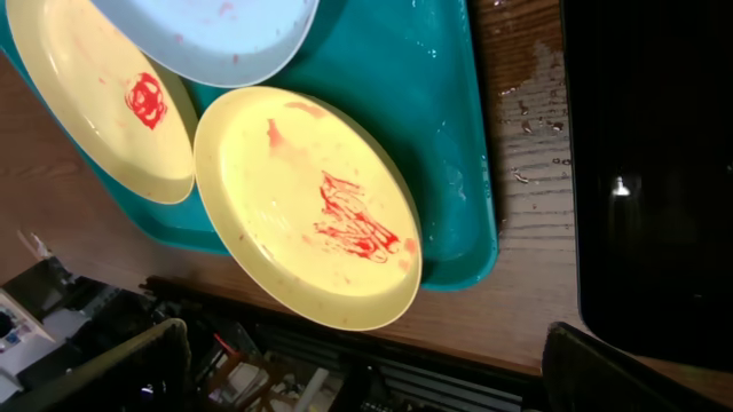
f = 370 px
> In the end effector's frame, what is the left/right and up/down move toward the tray seen at (383,62)?
About 0.4 inches to the right and 2.3 inches up.
> Relative to my gripper, is the plate seen at (309,205) on the left or the right?
left
> Along the approach axis only, how far from the fingertips to the tray seen at (383,62)?
4.9 inches in the pointing direction.
